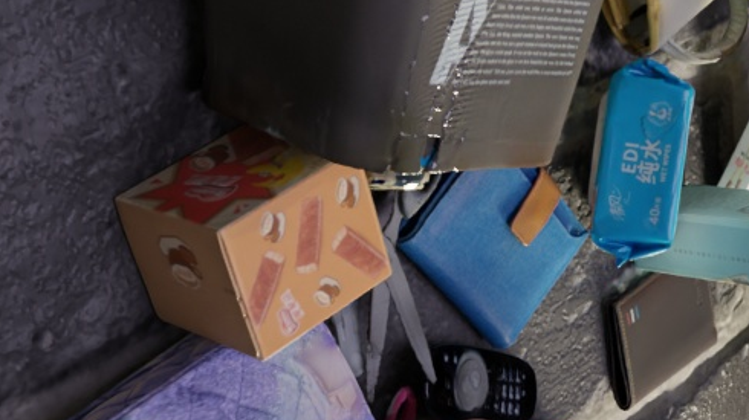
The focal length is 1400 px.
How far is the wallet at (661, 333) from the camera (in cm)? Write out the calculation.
Opposite edges: (642, 278), (642, 401)
True size: about 9.6 cm
Apparent size = 401 - 278 = 123 px
Depth = focal length * true size / apparent size = 1400 * 9.6 / 123 = 109.3 cm
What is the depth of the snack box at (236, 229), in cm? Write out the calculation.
Opposite edges: (150, 300), (368, 177)
True size: about 13.0 cm
Apparent size = sqrt((368 - 150)^2 + (300 - 177)^2) = 250 px
Depth = focal length * true size / apparent size = 1400 * 13.0 / 250 = 72.8 cm
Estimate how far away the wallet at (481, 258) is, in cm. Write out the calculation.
Opposite edges: (437, 184), (548, 294)
True size: about 10.2 cm
Apparent size = sqrt((548 - 437)^2 + (294 - 184)^2) = 156 px
Depth = focal length * true size / apparent size = 1400 * 10.2 / 156 = 91.5 cm
